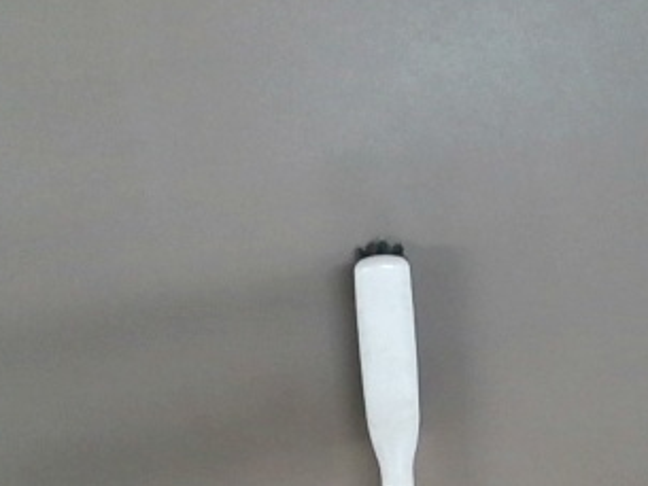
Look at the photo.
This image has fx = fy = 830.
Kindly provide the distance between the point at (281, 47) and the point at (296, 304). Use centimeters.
approx. 18.3 cm
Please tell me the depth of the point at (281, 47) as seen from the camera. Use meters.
approx. 0.592 m
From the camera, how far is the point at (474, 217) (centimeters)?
approx. 59.8 cm
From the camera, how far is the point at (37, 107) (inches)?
approx. 23.9 in
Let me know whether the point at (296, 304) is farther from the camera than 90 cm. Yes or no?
no
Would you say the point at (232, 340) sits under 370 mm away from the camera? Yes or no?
no
